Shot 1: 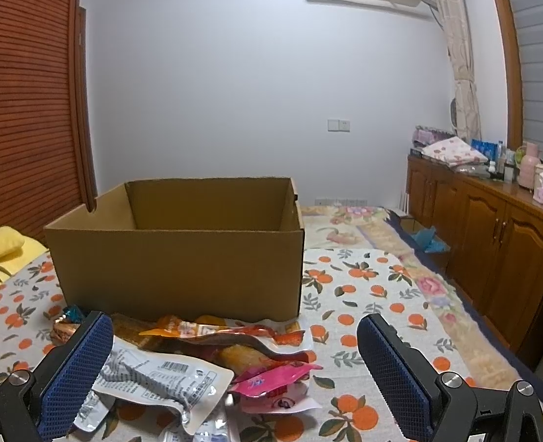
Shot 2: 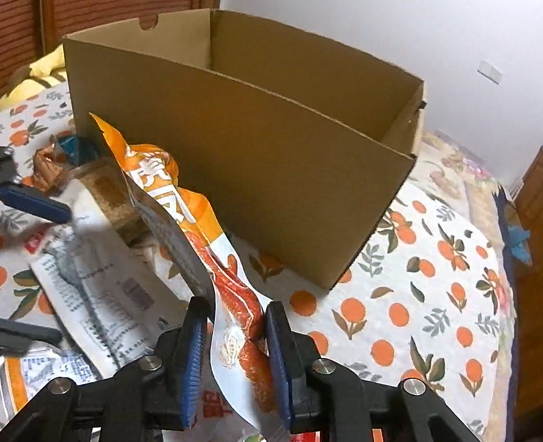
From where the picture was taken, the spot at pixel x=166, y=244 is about 121 millimeters away.
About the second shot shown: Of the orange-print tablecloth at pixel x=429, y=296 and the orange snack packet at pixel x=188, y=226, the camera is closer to the orange snack packet.
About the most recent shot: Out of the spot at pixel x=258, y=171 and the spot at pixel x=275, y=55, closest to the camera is the spot at pixel x=258, y=171.
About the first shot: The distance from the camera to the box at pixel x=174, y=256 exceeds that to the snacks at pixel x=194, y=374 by 71 millimeters.
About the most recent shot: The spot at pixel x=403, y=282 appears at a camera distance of 243 millimeters.
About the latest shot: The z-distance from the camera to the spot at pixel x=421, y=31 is 1451 millimeters.
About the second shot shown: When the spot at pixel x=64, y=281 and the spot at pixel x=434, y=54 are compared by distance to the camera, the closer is the spot at pixel x=64, y=281.
